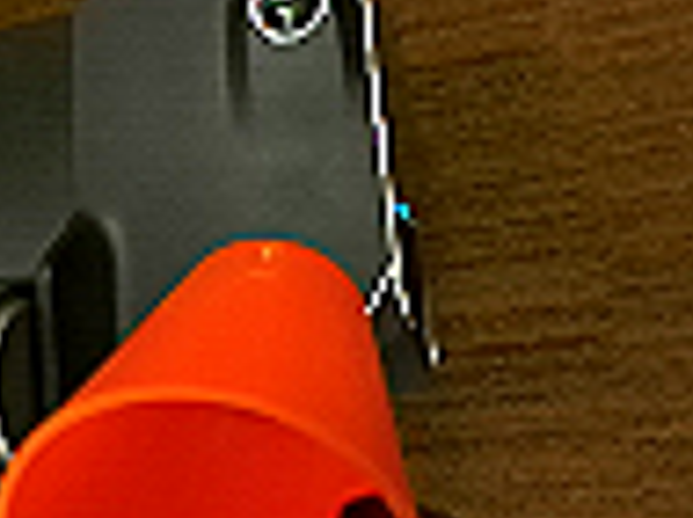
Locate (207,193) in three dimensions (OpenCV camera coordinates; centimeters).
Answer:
(-9.7, -4.6, 45.3)

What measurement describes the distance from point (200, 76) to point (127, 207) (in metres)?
0.109

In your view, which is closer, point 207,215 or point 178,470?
point 178,470

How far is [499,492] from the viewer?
0.673 metres

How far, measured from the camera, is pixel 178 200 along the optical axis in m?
0.455

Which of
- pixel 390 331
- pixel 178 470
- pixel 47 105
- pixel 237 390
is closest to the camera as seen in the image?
pixel 237 390

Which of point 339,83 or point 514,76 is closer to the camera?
point 339,83

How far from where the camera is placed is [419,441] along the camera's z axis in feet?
1.993

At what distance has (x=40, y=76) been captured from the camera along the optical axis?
541mm

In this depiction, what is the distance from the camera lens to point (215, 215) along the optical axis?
450 mm

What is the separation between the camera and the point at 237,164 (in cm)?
45.5

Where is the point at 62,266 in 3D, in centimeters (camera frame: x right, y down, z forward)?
(-18.8, 0.5, 42.1)

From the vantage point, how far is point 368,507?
0.119 m

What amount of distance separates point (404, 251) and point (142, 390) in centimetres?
33.4

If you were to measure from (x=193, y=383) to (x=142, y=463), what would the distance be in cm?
4.6

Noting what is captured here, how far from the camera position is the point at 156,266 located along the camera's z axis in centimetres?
44.7

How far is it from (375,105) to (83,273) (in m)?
0.230
